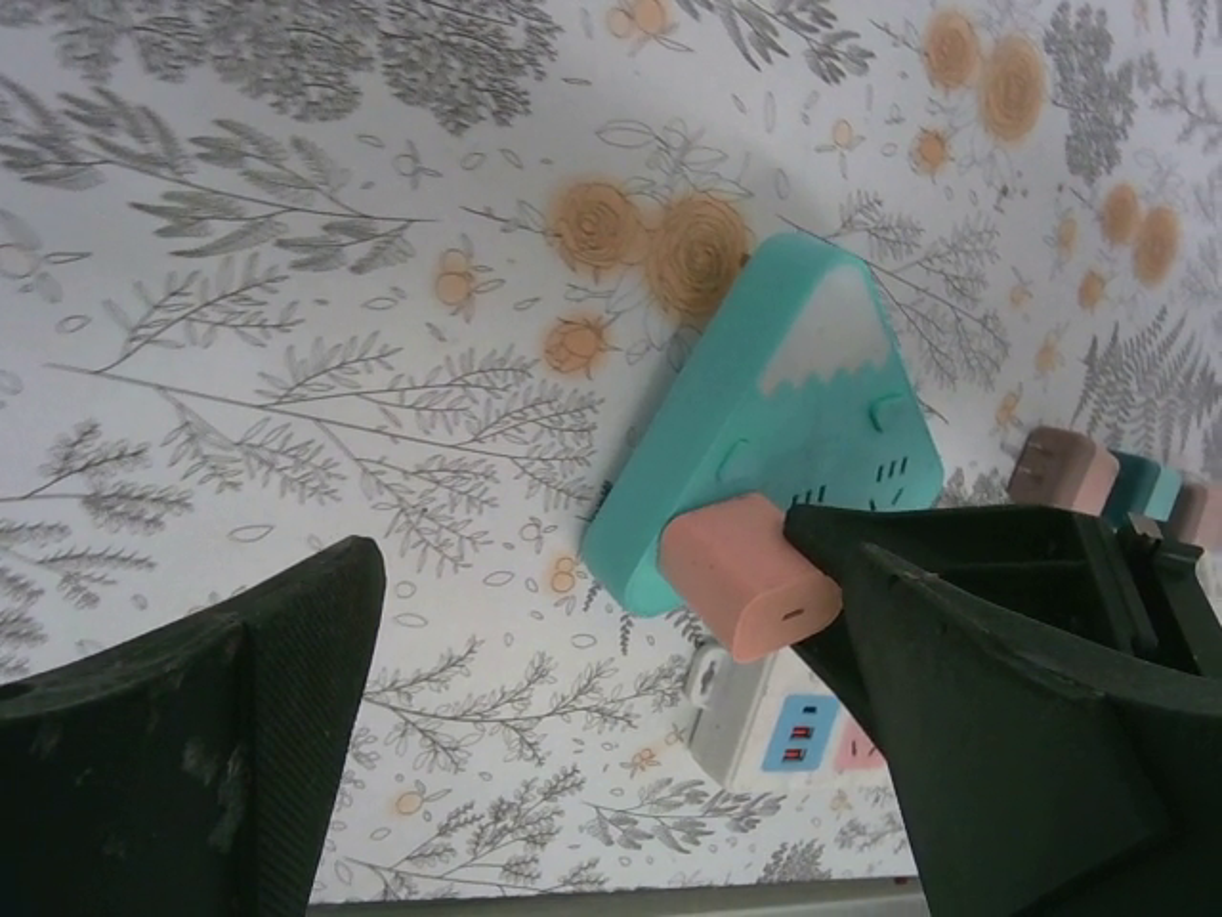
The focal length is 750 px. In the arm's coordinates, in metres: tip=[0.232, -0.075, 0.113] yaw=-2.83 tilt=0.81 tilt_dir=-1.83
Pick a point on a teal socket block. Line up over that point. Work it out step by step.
Teal socket block: at (791, 405)
Spot straight below the gripper: (451, 459)
Offset right in the image ≈ 0.100 m
Offset up in the image ≈ 0.016 m
Image right, in the arm's axes = (cos(yaw), sin(yaw)) = (cos(-2.83), sin(-2.83)) = (-0.952, -0.307)
Image up, in the arm's axes = (-sin(yaw), cos(yaw)) = (0.307, -0.952)
Move = offset right · image right + offset up · image up = 0.100 · (-0.952, -0.307) + 0.016 · (0.307, -0.952) = (-0.090, -0.046) m
Target = tip + move = (0.232, -0.075) + (-0.090, -0.046) = (0.142, -0.121) m
Distance to move = √((-0.090)² + (-0.046)²) = 0.101 m
Lined up to begin with (within 0.02 m)? 0.101 ≥ 0.02, so no
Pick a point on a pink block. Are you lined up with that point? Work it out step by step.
Pink block: at (732, 564)
Spot straight below the gripper: (451, 459)
Offset right in the image ≈ 0.062 m
Offset up in the image ≈ -0.025 m
Image right, in the arm's axes = (cos(yaw), sin(yaw)) = (cos(-2.83), sin(-2.83)) = (-0.952, -0.307)
Image up, in the arm's axes = (-sin(yaw), cos(yaw)) = (0.307, -0.952)
Move = offset right · image right + offset up · image up = 0.062 · (-0.952, -0.307) + (-0.025) · (0.307, -0.952) = (-0.067, 0.005) m
Target = tip + move = (0.232, -0.075) + (-0.067, 0.005) = (0.165, -0.070) m
Distance to move = √((-0.067)² + 0.005²) = 0.067 m
Lined up (within 0.02 m)? 0.067 ≥ 0.02, so no
